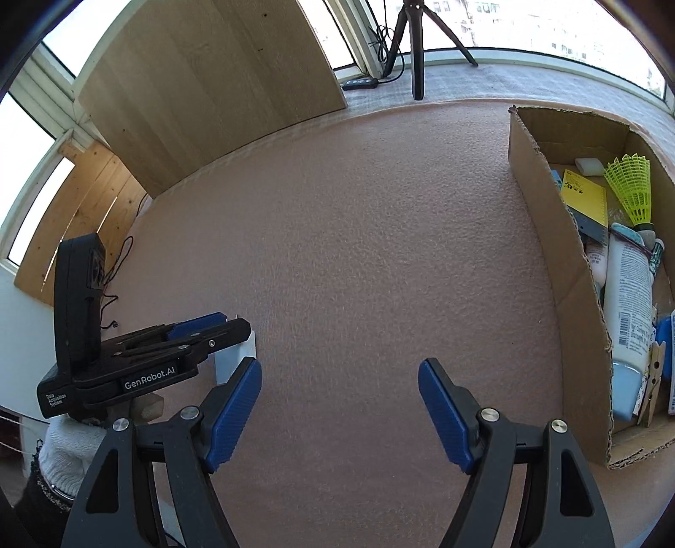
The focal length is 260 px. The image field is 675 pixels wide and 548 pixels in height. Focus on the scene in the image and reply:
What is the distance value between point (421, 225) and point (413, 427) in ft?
0.510

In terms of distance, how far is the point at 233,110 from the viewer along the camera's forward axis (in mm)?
346

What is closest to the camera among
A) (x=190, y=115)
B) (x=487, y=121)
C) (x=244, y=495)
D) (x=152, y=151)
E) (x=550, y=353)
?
(x=550, y=353)

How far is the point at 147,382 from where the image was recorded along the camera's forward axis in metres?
0.111

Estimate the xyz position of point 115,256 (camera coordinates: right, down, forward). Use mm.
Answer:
(-598, -97, 502)

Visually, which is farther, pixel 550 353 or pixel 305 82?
pixel 305 82

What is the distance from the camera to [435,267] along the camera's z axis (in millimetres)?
186

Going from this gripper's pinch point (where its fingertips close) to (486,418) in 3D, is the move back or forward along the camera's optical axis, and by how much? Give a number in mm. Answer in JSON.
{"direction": "back", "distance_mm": 62}

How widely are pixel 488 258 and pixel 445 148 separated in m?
0.137

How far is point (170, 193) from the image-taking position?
0.486 meters

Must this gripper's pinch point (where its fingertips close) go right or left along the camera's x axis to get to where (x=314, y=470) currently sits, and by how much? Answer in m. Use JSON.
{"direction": "left", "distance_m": 0.019}

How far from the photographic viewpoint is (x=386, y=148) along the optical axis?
258mm

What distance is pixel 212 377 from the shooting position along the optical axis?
0.741ft

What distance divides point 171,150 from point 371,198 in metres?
0.483

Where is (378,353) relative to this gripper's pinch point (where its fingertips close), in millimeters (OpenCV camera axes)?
(27, 6, 49)

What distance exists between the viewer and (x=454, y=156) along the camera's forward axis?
219mm

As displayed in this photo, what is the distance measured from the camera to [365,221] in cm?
22.7

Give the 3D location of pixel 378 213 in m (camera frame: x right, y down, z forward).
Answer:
(0.035, -0.071, 0.226)

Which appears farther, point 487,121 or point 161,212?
point 161,212

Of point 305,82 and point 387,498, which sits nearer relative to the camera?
point 387,498

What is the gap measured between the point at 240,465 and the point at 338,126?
16.25 inches

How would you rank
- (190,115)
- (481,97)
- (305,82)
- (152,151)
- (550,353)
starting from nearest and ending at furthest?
(550,353), (481,97), (305,82), (190,115), (152,151)

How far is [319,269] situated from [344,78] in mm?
421

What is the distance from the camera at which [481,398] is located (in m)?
0.139

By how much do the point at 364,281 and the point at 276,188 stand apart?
0.185 metres

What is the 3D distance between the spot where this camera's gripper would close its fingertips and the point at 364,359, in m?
0.056

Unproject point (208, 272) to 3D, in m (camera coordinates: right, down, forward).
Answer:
(-0.159, -0.024, 0.290)
